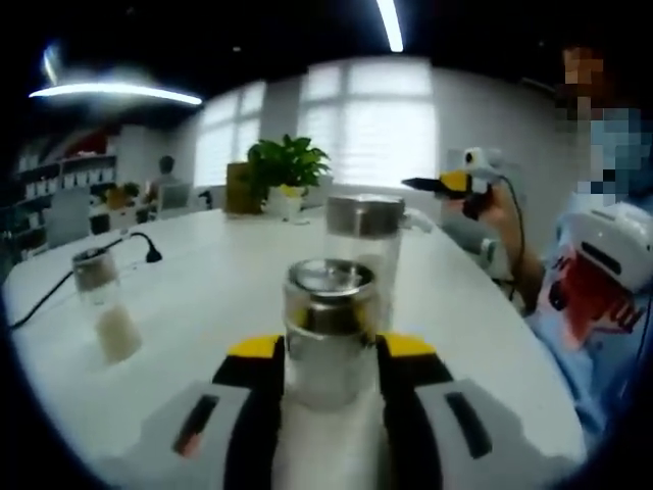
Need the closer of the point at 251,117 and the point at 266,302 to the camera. The point at 266,302.
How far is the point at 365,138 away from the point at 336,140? 0.36 meters.
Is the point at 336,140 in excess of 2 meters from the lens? Yes.
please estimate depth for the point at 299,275 0.10 meters.
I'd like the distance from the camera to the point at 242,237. 0.52 meters.
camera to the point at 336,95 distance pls 2.22 meters.
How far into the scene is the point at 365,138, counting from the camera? 2.23 meters.
